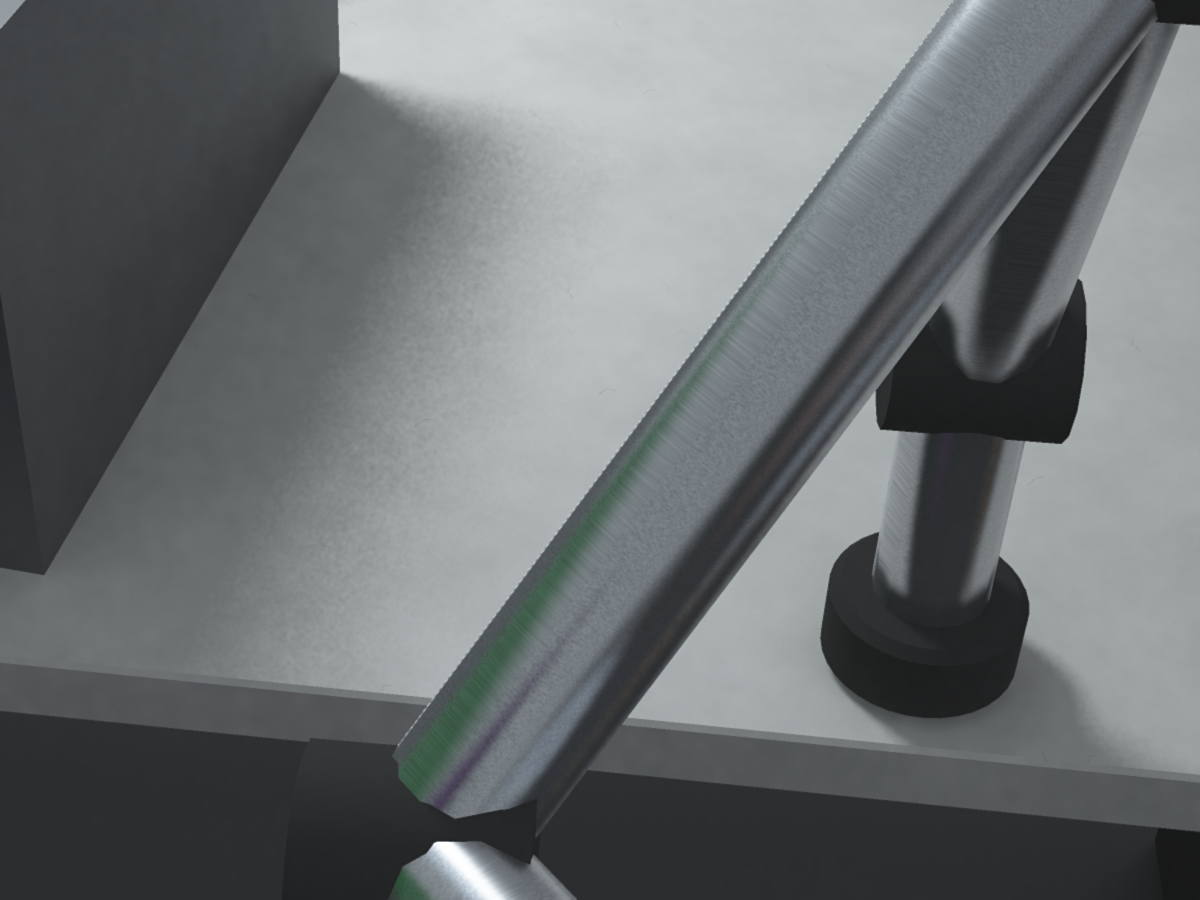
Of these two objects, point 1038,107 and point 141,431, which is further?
point 141,431

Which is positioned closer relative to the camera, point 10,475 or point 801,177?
point 10,475

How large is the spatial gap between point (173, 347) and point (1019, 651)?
15.23 inches

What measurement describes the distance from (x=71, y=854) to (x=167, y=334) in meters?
0.878

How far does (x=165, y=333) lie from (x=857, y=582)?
0.324m

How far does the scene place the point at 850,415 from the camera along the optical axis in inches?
21.27

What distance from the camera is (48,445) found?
81.0cm

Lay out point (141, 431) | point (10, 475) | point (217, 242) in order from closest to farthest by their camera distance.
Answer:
point (10, 475) → point (141, 431) → point (217, 242)

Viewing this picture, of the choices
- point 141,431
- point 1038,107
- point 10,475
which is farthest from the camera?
point 141,431

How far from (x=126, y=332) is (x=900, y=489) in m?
0.326

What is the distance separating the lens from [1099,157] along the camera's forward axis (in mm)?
592

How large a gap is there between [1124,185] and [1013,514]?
0.896 feet

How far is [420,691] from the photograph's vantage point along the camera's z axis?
0.790 metres

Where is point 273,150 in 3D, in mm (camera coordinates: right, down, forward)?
(-157, -144, 1036)

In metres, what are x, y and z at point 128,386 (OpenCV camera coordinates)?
(-0.194, -0.026, 0.887)

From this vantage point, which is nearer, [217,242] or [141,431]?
[141,431]

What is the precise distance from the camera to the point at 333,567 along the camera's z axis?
83.8cm

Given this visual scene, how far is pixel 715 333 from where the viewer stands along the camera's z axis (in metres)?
0.539

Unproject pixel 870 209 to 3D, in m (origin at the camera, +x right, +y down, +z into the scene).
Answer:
(0.066, -0.058, 0.523)

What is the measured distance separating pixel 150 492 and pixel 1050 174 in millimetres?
418

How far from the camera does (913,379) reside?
0.702 metres

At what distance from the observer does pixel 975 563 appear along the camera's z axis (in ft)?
2.498

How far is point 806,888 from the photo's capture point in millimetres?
1699
